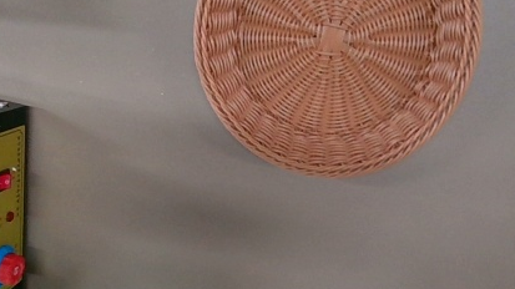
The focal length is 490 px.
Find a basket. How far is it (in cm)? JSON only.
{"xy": [338, 21], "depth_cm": 53.0}
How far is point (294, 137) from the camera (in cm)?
57.0
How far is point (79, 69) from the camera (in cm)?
58.6
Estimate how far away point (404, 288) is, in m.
0.641
